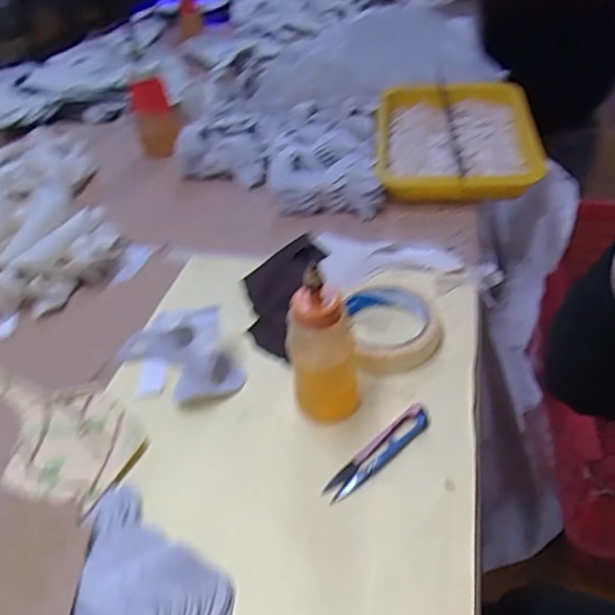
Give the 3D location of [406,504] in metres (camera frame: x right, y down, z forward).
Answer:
(0.068, 0.136, 0.375)

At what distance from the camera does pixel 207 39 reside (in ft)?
4.896

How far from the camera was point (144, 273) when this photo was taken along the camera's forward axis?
61.1 cm

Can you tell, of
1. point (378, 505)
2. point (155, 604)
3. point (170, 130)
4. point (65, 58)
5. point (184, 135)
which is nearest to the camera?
point (155, 604)

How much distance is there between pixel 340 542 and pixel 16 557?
21.2 centimetres

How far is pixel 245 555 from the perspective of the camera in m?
0.363

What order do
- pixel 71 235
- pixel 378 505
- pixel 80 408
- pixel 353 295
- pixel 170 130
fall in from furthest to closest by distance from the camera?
pixel 170 130, pixel 71 235, pixel 353 295, pixel 80 408, pixel 378 505

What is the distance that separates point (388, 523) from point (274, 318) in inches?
8.63

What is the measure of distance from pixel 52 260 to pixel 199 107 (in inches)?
19.34

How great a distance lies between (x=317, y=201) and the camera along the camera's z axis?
0.656m

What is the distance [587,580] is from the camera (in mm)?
934

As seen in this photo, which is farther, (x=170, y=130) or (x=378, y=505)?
(x=170, y=130)

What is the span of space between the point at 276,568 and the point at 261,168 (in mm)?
522

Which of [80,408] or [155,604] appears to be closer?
[155,604]

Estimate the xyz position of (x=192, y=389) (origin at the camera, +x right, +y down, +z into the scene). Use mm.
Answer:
(-94, 67, 445)

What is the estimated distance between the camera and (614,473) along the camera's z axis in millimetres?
619

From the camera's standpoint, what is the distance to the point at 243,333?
517 mm

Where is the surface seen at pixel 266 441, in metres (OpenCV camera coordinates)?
(-0.032, 0.105, 0.425)

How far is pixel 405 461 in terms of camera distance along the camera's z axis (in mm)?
401

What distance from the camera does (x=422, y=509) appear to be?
1.214 ft

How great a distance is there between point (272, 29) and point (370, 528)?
1430 millimetres

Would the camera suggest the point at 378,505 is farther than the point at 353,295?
No

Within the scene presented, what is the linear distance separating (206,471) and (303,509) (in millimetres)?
80
